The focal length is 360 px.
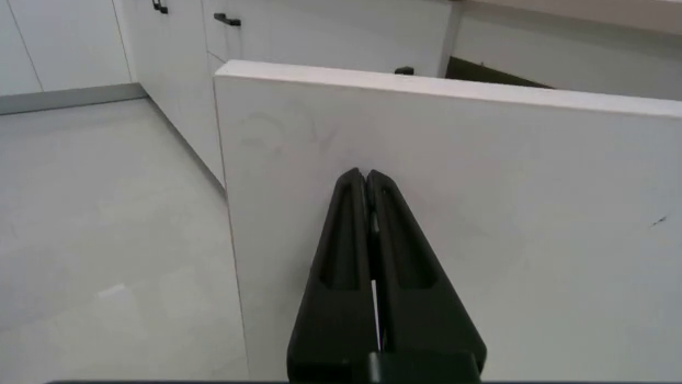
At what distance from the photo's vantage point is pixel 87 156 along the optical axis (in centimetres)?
148.0

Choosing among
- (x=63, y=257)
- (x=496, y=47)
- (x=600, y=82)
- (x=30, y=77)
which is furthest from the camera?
(x=30, y=77)

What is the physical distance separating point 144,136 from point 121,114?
31.4 cm

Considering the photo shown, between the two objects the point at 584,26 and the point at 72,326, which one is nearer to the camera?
the point at 584,26

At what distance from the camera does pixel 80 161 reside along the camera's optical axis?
1.445 meters

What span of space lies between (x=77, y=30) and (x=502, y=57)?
2.062 m

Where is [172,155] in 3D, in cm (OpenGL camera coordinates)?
(-71.6, 15.6, -152.0)

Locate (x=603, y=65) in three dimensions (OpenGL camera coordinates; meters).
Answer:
(0.188, 0.091, -0.253)

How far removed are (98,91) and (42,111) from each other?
28.9cm

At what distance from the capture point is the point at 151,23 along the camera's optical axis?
140.2 centimetres

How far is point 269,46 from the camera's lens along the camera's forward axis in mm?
649

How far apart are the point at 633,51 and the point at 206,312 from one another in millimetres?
923

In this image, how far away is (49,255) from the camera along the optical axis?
3.337 feet

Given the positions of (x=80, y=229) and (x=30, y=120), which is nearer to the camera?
(x=80, y=229)

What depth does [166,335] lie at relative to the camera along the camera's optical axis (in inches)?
32.63

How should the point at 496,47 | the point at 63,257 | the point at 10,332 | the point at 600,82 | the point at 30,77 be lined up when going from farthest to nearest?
the point at 30,77 → the point at 63,257 → the point at 10,332 → the point at 496,47 → the point at 600,82

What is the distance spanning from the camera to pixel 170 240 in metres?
1.089

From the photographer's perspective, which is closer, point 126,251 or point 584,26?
point 584,26

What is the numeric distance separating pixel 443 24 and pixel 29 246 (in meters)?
1.271

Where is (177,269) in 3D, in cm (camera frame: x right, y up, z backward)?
(-45.6, -21.6, -99.5)

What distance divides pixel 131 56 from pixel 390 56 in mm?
1927

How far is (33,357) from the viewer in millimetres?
772

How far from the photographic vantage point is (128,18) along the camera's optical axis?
5.712ft
